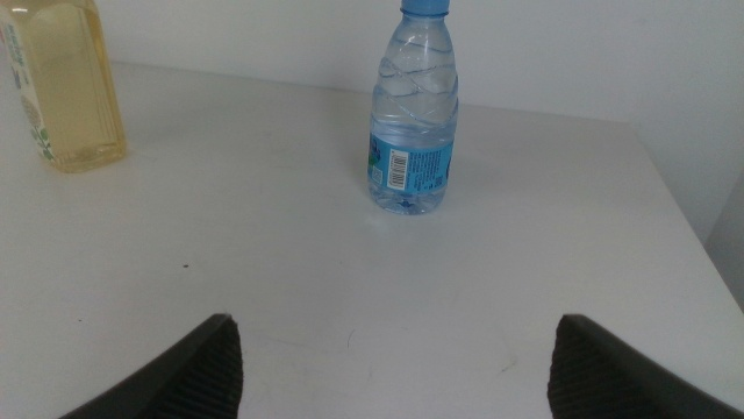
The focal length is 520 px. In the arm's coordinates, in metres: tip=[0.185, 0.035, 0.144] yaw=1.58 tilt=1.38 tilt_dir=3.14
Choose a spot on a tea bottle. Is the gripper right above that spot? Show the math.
Tea bottle: at (63, 94)
Going straight down, the gripper lands: below the picture
Offset right in the picture ~ -0.241 m
Offset up in the picture ~ 0.306 m
Picture right, in the arm's axes = (cos(yaw), sin(yaw)) = (cos(1.58), sin(1.58)) = (-0.009, 1.000)
Picture up, in the arm's axes = (-sin(yaw), cos(yaw)) = (-1.000, -0.009)
Move = offset right * picture right + offset up * picture up = -0.241 * (-0.009, 1.000) + 0.306 * (-1.000, -0.009) = (-0.304, -0.244) m
Target = tip + move = (0.185, 0.035) + (-0.304, -0.244) = (-0.119, -0.209) m
Distance to move = sqrt((-0.304)**2 + (-0.244)**2) = 0.390 m
Lined up (within 0.02 m)? 0.390 >= 0.02, so no
